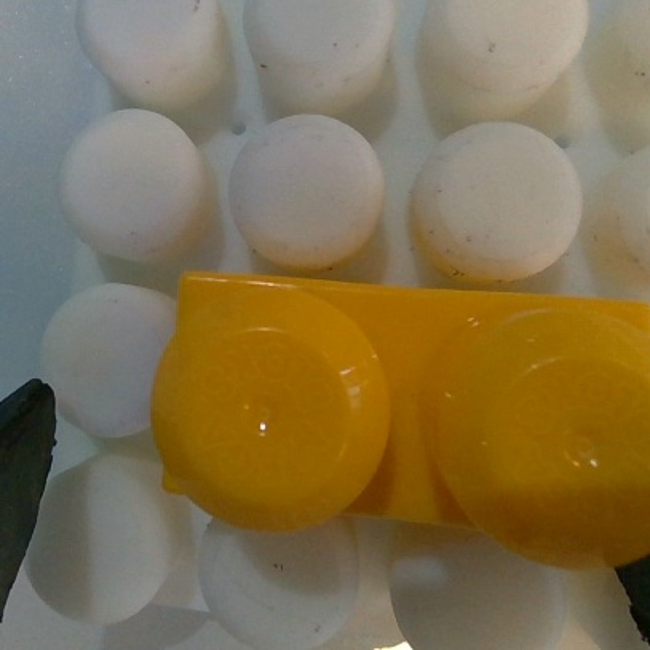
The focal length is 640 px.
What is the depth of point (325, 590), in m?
0.092
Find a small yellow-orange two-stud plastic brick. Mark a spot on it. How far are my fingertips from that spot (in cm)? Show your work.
Where the fingertips would meet: at (309, 408), depth ≈ 10.2 cm
Small yellow-orange two-stud plastic brick: at (424, 420), depth ≈ 7.8 cm
Forward = object depth - fingertip depth = 7.8 - 10.2 = -2.4 cm
Right of the fingertips ≈ 1.2 cm
Down from the fingertips ≈ -0.3 cm
Straight-line distance = √(forward² + right² + down²) = √((-2.4)² + 1.2² + (-0.3)²) = 2.7 cm
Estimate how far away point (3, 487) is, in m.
0.082
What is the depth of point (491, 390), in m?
0.066
